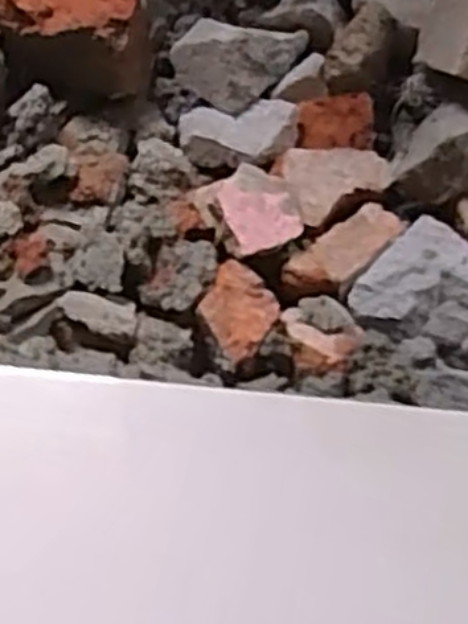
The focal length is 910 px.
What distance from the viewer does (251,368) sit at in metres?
0.49

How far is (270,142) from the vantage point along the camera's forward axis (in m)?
0.55

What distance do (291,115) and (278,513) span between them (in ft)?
0.83

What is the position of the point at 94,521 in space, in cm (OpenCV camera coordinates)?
(-6.2, 9.1, 42.5)

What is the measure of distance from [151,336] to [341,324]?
0.11 metres

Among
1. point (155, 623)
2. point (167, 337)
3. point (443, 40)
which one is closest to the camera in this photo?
point (155, 623)

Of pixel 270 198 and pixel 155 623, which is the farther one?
pixel 270 198

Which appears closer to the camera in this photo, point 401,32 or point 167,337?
point 167,337

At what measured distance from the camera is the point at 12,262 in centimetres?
51.0

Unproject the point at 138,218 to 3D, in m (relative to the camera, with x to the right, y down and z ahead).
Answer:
(-0.053, -0.053, 0.507)

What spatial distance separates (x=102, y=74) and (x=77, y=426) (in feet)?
0.76

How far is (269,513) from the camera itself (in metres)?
0.43

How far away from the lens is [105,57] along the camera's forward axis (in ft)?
1.79

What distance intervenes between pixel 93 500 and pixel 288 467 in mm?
89

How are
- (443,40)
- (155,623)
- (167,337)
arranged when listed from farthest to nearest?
(443,40), (167,337), (155,623)

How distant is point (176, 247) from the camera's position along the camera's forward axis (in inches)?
19.99

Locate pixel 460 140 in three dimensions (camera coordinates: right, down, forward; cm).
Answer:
(13.1, -10.0, 52.2)

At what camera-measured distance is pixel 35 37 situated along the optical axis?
1.752 ft

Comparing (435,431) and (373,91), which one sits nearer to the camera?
(435,431)

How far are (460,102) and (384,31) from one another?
0.07 meters

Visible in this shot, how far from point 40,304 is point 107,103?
0.14 m

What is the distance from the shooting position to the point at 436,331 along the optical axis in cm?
51.7

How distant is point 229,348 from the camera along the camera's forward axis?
488mm
